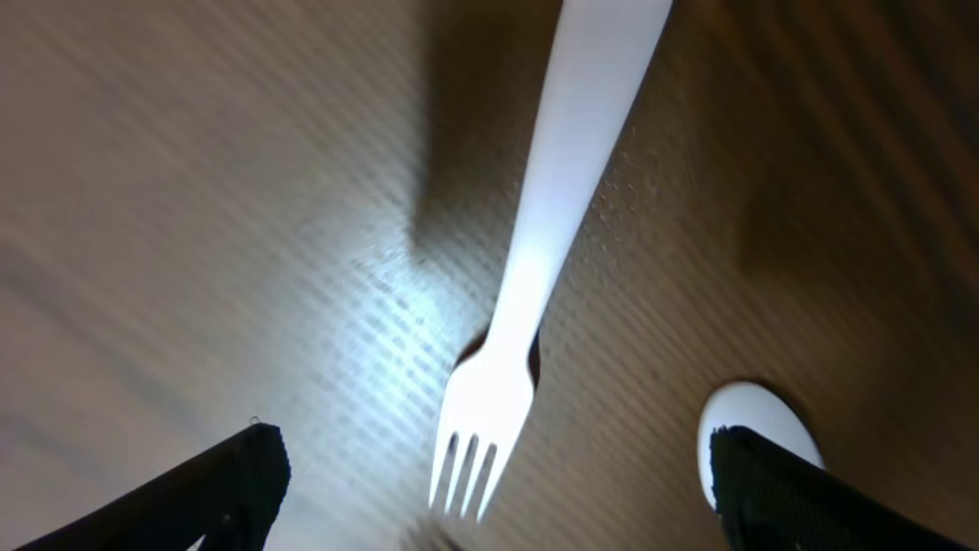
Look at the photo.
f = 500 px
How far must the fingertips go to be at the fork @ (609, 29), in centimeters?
9.3 centimeters.
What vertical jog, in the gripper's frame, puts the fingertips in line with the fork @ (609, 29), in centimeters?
Up: 7.3 centimeters.
